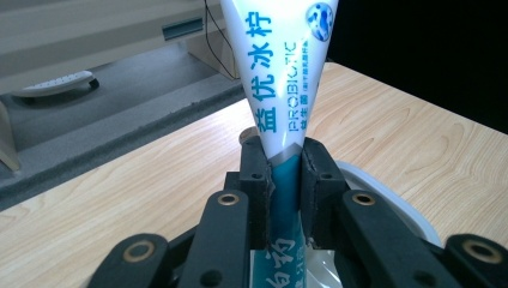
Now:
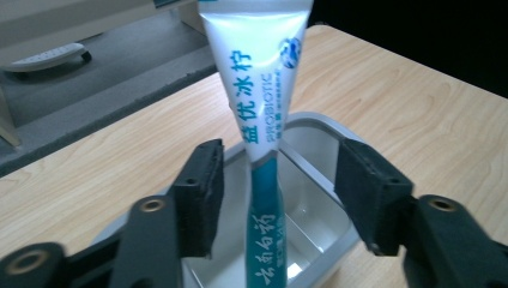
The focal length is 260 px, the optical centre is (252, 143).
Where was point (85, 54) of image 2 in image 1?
[93, 81]
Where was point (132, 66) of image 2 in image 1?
[138, 94]
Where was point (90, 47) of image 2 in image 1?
[98, 75]
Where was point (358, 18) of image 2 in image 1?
[360, 54]
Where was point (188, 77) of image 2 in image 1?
[192, 106]
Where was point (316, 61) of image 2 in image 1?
[326, 98]
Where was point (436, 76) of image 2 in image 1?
[448, 116]
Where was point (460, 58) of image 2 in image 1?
[462, 95]
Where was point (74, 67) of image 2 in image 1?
[81, 94]
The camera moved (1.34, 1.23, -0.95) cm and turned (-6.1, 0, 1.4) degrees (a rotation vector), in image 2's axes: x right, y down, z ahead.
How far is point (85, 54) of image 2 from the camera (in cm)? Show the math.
Match in image 1: (93, 81)
Lens distortion: small
Without the rotation = (93, 81) rotated by (6.1, 0, -1.4) degrees = (86, 55)
Shift in x = 86 - 85 = 1 px, too small to triangulate
Estimated depth: about 152.9 cm
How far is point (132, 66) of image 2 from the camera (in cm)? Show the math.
Match in image 1: (138, 94)
Lens distortion: small
Without the rotation = (138, 94) rotated by (6.1, 0, -1.4) degrees = (134, 68)
Shift in x = 134 - 132 = 2 px, too small to triangulate
Estimated depth: about 147.7 cm
